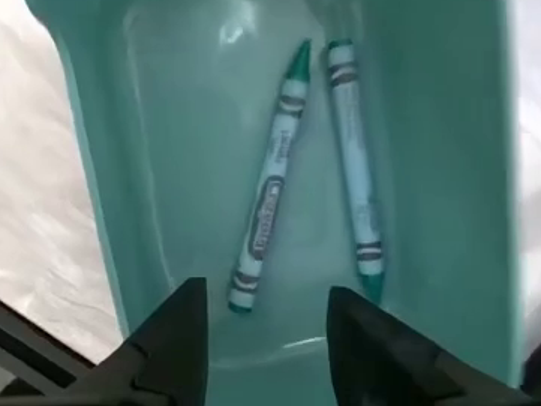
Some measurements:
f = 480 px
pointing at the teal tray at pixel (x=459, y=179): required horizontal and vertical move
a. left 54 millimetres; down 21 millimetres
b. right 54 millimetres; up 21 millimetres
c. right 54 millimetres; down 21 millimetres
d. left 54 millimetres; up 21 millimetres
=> b. right 54 millimetres; up 21 millimetres
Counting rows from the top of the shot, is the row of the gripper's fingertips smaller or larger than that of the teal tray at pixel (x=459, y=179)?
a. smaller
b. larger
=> b. larger
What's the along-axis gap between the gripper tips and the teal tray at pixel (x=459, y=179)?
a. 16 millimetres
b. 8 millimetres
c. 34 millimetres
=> c. 34 millimetres
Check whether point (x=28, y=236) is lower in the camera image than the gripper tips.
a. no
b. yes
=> a. no
